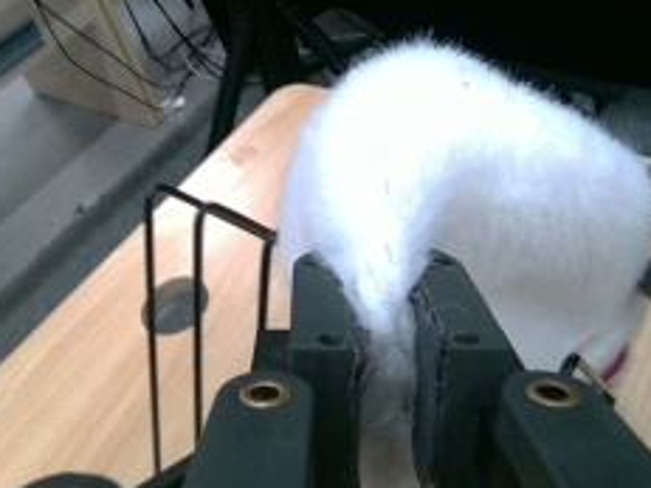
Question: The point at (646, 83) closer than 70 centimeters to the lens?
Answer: no

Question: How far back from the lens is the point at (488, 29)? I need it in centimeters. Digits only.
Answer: 133.4

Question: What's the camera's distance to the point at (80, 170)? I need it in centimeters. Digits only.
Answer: 156.4

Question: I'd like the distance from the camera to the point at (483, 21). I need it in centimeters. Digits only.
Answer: 132.7

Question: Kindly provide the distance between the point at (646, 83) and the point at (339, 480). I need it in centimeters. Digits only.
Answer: 135.5

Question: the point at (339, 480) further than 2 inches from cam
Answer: yes

